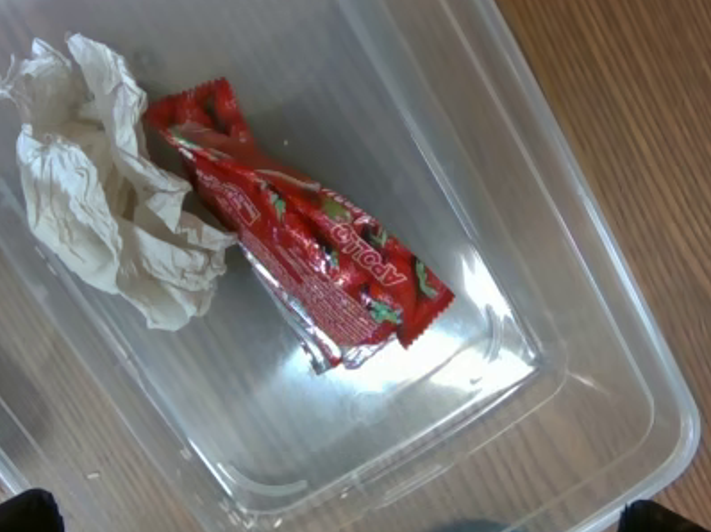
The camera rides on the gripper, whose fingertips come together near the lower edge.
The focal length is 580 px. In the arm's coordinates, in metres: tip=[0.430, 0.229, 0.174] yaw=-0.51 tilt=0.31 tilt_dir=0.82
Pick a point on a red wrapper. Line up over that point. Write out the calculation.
Red wrapper: at (361, 297)
Where the gripper would land: (312, 341)
Gap right in the image ≈ 0.019 m
Gap up in the image ≈ 0.021 m
Image right, in the arm's axes = (cos(yaw), sin(yaw)) = (cos(-0.51), sin(-0.51)) = (0.873, -0.488)
Image up, in the arm's axes = (-sin(yaw), cos(yaw)) = (0.488, 0.873)
Move = gap right · image right + gap up · image up = 0.019 · (0.873, -0.488) + 0.021 · (0.488, 0.873) = (0.027, 0.009) m
Goal = tip + move = (0.430, 0.229) + (0.027, 0.009) = (0.457, 0.238) m
Distance to move = √(0.027² + 0.009²) = 0.028 m
Lined up already (within 0.02 m)? 0.028 ≥ 0.02, so no
